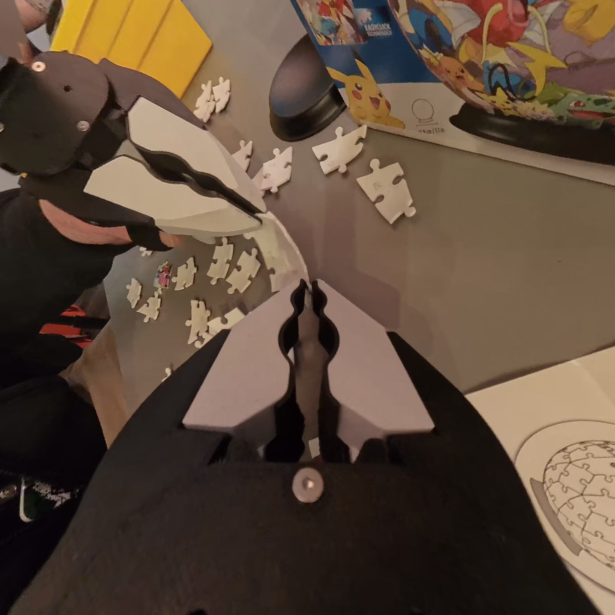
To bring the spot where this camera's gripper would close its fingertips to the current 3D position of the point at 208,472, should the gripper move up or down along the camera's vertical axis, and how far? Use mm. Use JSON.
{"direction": "down", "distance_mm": 48}

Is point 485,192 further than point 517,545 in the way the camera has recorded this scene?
Yes

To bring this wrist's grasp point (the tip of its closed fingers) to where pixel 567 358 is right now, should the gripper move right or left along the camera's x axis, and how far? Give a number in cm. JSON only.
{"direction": "right", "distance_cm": 10.0}

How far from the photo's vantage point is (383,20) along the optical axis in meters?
0.10

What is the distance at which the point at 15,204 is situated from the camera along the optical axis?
0.23 m

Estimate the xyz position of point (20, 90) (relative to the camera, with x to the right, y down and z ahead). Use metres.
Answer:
(-0.154, -0.116, 0.138)

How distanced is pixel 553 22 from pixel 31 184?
0.22 m

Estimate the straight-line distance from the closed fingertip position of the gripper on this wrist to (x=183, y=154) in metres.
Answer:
0.10

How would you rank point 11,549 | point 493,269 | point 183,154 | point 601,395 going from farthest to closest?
point 11,549 → point 183,154 → point 493,269 → point 601,395

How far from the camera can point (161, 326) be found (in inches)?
10.57

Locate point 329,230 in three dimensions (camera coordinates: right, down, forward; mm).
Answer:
(15, -51, 172)

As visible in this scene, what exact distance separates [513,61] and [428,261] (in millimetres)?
75

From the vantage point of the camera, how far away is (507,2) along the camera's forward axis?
0.07 meters

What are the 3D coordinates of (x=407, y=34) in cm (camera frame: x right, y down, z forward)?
(3.7, -10.0, 9.5)

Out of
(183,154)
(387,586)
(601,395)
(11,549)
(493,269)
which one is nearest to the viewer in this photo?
(387,586)

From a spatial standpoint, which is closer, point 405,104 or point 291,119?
point 405,104

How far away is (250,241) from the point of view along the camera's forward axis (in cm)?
21.4

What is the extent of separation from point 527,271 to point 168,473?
14.5 centimetres

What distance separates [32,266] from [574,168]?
0.40 meters

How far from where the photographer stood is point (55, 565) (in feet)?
0.14

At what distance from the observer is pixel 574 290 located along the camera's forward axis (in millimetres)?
101

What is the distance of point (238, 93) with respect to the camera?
26.6cm

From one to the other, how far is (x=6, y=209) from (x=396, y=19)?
0.33 m

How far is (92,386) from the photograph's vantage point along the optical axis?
346 millimetres

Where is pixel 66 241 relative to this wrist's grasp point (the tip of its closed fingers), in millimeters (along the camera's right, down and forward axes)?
(-206, -41, 68)

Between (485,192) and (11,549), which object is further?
(11,549)

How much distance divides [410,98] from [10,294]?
0.39m
